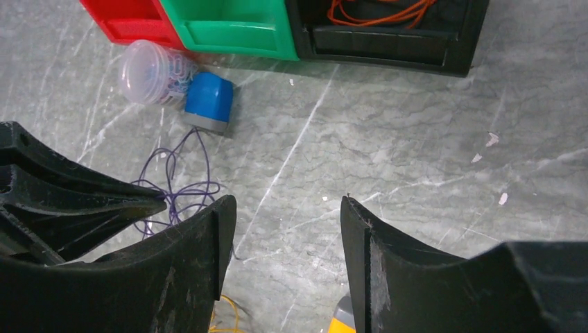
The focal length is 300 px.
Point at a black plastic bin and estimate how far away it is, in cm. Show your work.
Location: (433, 48)
Edge pixels: (293, 38), (478, 38)
Apparent size = 478 - 293 = 185 px
True size ≈ 11.9 cm
Distance = focal length × true size / apparent size = 300 × 11.9 / 185 = 19.3 cm
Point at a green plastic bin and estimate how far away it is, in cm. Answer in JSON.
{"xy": [241, 27], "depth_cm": 23.8}
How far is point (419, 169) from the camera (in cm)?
22.5
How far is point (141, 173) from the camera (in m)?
0.363
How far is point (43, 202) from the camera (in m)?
0.167
